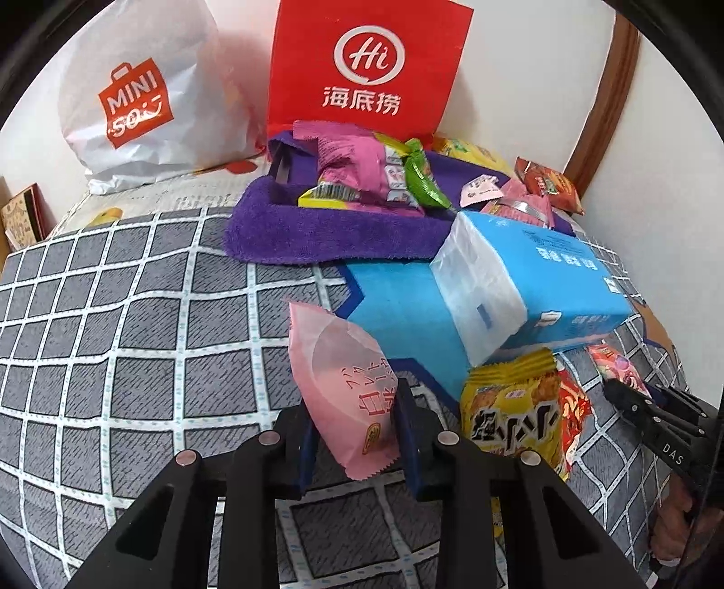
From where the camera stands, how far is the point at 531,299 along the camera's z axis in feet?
0.379

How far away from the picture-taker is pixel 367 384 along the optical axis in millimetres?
100

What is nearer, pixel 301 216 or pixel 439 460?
pixel 439 460

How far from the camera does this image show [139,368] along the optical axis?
110 millimetres

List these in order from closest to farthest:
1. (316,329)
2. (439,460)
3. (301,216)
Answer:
1. (439,460)
2. (316,329)
3. (301,216)

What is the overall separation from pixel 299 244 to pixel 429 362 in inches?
4.02

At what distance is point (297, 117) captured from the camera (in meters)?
0.271

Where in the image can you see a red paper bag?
[367,68]

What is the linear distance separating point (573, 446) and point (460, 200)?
0.286 meters

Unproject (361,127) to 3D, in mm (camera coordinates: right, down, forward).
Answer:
(4, -160, 200)

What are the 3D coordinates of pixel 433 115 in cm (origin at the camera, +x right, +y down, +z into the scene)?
(10.0, -26.2, 28.8)

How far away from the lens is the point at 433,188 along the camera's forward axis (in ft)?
0.735

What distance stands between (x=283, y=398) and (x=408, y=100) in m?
0.356

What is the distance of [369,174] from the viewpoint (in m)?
0.189

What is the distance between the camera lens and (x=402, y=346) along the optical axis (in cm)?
15.3

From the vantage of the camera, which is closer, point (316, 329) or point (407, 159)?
point (316, 329)

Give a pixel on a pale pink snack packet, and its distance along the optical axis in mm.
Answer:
(349, 372), 100 mm

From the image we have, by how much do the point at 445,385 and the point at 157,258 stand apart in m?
0.203

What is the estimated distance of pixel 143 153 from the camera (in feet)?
0.675

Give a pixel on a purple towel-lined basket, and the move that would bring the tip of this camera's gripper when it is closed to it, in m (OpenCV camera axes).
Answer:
[326,227], offset (-0.018, -0.087, 0.030)
